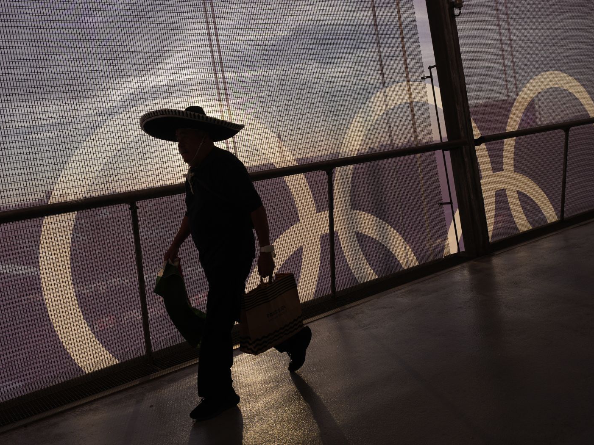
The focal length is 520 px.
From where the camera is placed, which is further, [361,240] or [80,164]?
[361,240]

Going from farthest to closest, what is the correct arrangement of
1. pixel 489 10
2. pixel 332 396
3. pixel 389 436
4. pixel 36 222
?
pixel 489 10
pixel 36 222
pixel 332 396
pixel 389 436

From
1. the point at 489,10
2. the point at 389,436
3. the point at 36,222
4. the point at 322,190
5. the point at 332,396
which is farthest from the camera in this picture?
the point at 489,10

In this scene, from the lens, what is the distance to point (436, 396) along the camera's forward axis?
7.04ft

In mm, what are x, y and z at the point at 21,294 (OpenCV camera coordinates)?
(-1525, 399, 2867)

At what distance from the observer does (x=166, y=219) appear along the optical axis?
3.33 m

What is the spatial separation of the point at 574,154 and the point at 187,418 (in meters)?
5.09

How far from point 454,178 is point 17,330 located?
368 centimetres

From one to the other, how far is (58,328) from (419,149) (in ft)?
9.71

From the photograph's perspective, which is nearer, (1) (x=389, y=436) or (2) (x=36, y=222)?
(1) (x=389, y=436)

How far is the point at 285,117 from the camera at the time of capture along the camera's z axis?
157 inches

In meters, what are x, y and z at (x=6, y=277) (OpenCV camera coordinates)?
(-1.58, 0.30, 2.82)

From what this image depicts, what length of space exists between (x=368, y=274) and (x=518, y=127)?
232 centimetres

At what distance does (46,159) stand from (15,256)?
0.59 metres

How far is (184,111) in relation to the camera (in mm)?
2357

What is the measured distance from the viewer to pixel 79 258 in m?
3.03

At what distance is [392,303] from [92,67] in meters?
2.52

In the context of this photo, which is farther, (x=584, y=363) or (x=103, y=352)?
(x=103, y=352)

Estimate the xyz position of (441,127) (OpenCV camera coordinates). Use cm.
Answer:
(132, -87, 471)

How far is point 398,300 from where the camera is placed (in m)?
3.66

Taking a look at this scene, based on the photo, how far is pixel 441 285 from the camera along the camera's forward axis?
3.88 metres

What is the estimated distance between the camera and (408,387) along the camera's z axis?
228cm

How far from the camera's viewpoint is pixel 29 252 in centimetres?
291
